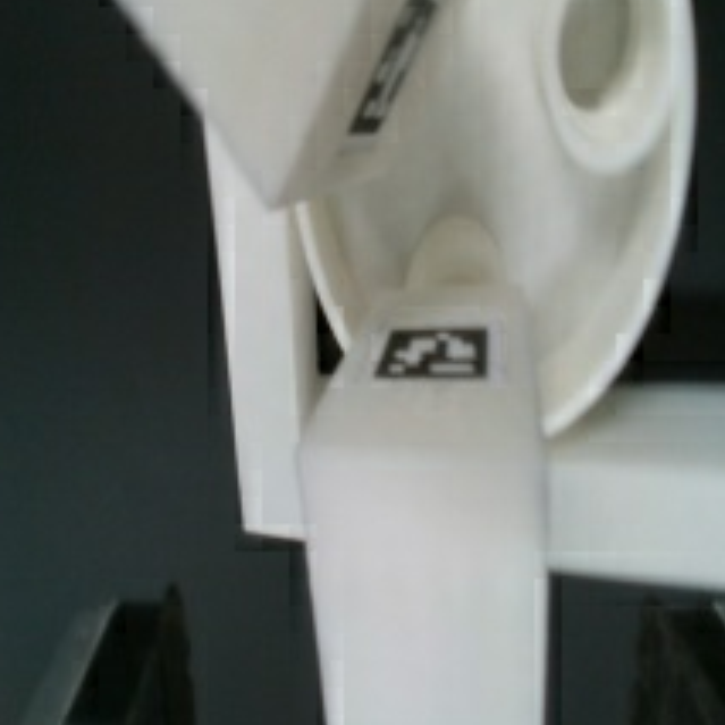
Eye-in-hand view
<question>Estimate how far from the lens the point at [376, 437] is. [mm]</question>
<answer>81 mm</answer>
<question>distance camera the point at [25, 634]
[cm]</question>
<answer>23.4 cm</answer>
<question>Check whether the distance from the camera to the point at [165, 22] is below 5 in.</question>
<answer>Yes</answer>
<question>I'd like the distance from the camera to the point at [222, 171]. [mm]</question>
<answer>146 mm</answer>
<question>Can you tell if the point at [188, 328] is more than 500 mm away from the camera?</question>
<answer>No</answer>
